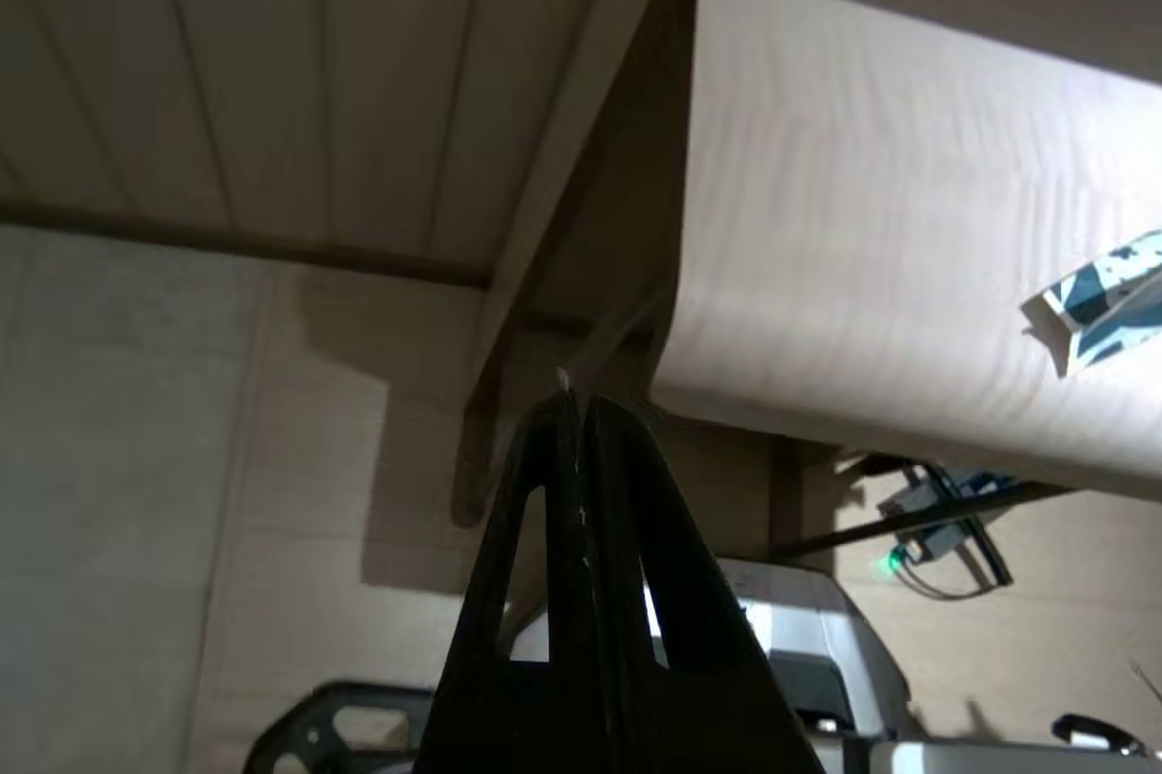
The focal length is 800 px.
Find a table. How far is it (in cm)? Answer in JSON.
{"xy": [868, 251], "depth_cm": 34.5}
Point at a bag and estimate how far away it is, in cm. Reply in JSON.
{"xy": [1161, 282], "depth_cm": 36.7}
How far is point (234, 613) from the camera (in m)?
1.009
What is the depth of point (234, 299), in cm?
108.5
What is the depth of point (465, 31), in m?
0.707
